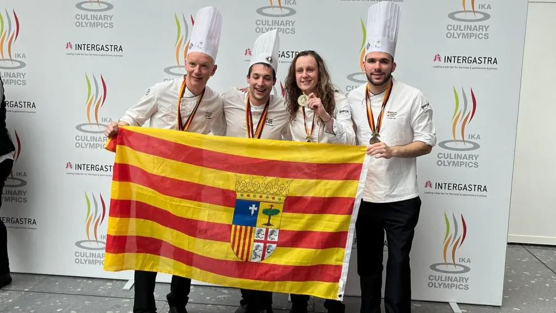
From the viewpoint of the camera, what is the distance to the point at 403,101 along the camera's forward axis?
2.82 metres

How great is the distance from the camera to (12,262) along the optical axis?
400 cm

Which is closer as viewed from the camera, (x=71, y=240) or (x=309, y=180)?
(x=309, y=180)

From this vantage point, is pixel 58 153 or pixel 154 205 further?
pixel 58 153

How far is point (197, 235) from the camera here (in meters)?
2.80

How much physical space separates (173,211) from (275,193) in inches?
25.0

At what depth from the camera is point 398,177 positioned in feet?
9.35

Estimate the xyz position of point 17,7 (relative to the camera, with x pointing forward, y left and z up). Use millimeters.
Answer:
(3797, 2110, 1206)

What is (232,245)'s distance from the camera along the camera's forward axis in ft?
9.06

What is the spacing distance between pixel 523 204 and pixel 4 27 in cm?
534

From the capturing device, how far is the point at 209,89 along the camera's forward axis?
310 cm

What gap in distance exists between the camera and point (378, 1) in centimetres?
353

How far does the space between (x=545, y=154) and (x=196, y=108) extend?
4.01 metres

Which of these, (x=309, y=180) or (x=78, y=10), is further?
(x=78, y=10)

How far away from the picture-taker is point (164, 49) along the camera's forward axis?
371cm

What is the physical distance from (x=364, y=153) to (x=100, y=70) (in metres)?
2.31

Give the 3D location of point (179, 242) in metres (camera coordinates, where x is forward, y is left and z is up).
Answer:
(2.83, 0.59, -0.52)

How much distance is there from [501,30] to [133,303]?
3392 millimetres

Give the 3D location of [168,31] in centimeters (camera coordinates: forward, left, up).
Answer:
(370, 86, 98)

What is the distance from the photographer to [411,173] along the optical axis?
2.86 m

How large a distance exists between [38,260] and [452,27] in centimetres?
384
